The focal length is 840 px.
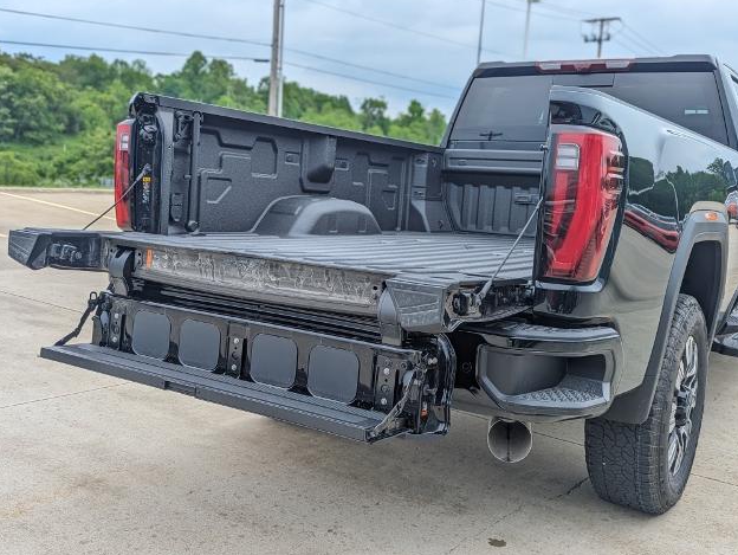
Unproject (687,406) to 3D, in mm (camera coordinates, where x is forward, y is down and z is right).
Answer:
(3820, 589, 1456)

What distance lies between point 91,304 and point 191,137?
868 millimetres

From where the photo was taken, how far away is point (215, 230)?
4.09 m

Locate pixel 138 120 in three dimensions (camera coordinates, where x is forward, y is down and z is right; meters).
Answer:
(3.72, -0.70, -1.02)

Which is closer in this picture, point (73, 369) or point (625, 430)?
point (625, 430)

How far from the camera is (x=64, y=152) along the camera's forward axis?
78989 millimetres

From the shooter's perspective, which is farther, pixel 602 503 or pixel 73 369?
pixel 73 369

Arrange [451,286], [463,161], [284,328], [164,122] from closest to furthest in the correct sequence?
1. [451,286]
2. [284,328]
3. [164,122]
4. [463,161]

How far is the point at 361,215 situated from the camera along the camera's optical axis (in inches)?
189

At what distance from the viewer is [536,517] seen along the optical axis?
3630mm

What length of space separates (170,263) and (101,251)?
440mm

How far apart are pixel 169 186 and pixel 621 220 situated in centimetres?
202

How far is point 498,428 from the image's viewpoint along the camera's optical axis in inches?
128

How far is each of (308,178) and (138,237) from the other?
1.10 meters

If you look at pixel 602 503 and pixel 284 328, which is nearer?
pixel 284 328

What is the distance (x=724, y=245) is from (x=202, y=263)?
8.10 feet

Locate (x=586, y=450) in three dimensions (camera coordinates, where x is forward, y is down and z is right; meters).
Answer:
(3.54, 0.73, 0.92)

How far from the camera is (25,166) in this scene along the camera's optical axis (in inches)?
2837

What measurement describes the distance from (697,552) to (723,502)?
2.06 feet

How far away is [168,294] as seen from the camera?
3.64 metres

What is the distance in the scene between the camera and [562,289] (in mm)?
2849

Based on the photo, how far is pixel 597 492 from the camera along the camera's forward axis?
3.67 meters

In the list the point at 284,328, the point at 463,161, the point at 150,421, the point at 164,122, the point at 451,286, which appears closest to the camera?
the point at 451,286
